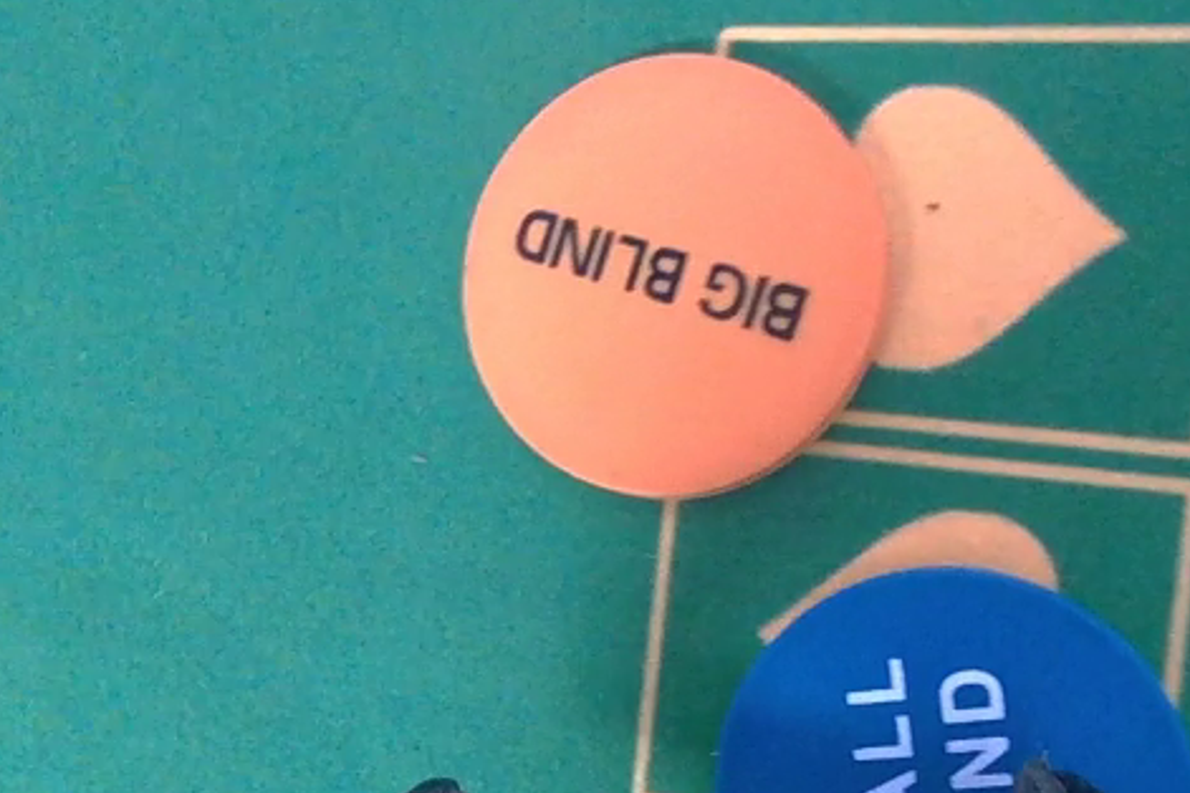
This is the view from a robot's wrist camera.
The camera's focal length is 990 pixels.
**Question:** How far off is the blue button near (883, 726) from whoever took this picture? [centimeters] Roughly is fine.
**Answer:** 10 centimeters.

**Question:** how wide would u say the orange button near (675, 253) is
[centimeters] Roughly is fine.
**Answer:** About 5 centimeters, judging by the image.

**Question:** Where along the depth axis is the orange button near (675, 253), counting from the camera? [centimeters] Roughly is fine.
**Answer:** Around 11 centimeters.

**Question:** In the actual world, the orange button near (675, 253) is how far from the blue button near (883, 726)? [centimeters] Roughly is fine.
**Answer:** Somewhere around 5 centimeters.

